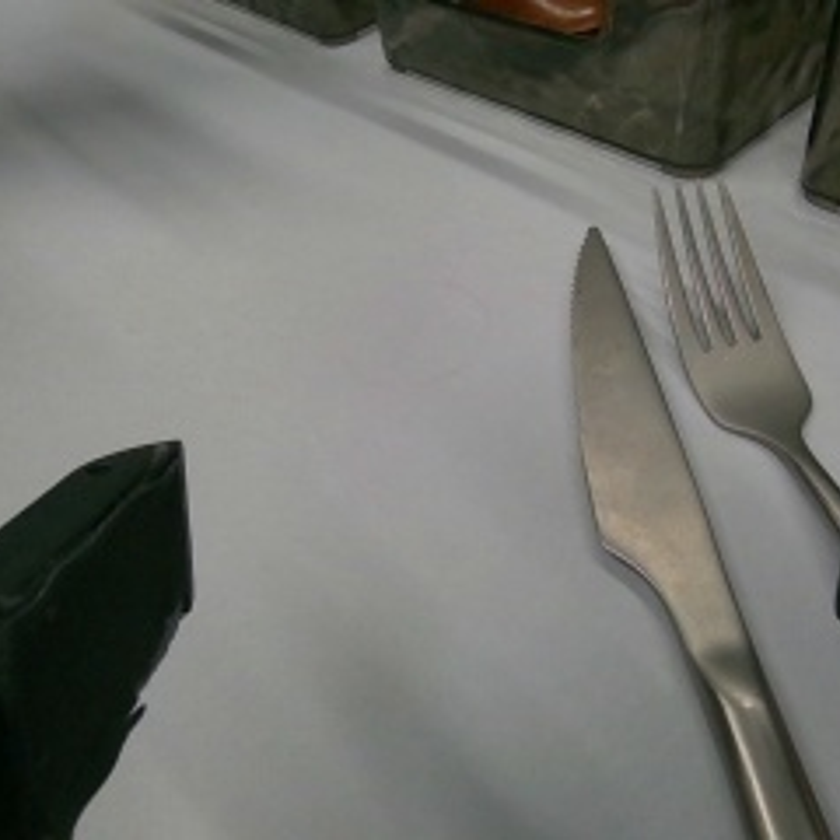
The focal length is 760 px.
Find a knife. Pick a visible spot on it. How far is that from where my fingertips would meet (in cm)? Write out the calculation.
Where the fingertips would meet: at (496, 464), depth ~ 11.2 cm
Knife: at (642, 481), depth ~ 15.5 cm
Ahead = object depth - fingertip depth = 15.5 - 11.2 = 4.3 cm
Right of the fingertips ~ 3.3 cm
Down from the fingertips ~ 0.6 cm
Straight-line distance = sqrt(ahead**2 + right**2 + down**2) = sqrt(4.3**2 + 3.3**2 + 0.6**2) = 5.5 cm
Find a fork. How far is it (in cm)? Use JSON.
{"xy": [743, 372], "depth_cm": 17.4}
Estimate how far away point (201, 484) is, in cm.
17.0
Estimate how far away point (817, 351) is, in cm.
18.0
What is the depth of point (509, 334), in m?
0.189
